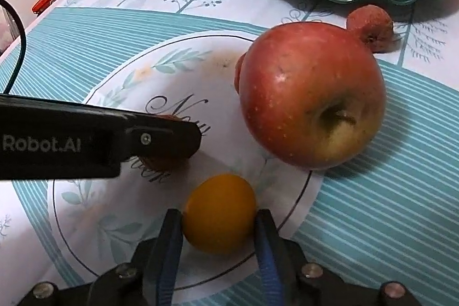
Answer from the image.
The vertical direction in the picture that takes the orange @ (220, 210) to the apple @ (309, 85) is up.
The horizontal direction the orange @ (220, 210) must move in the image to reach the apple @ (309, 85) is right.
